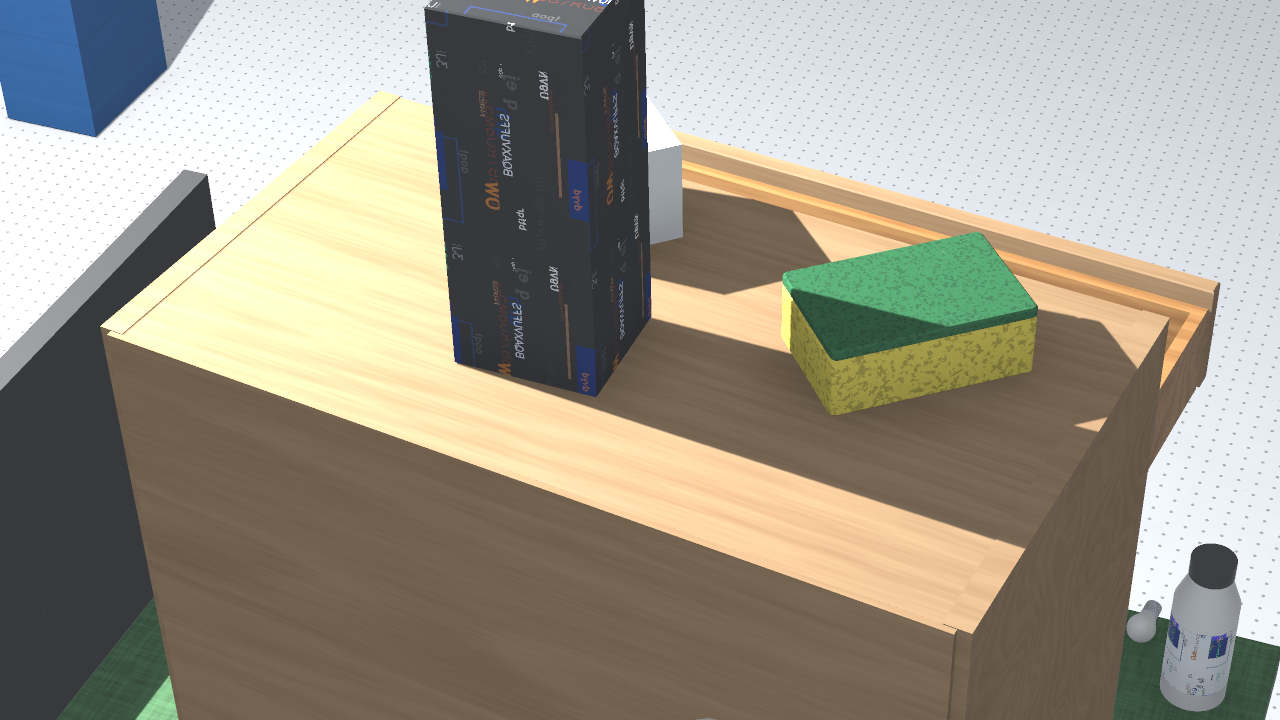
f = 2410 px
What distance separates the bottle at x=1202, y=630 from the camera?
1.57 meters
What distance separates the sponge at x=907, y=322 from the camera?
1.14 meters
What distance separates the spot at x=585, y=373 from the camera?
1.16 meters
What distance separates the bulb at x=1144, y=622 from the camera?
1.66 meters
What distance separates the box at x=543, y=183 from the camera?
1.10 meters
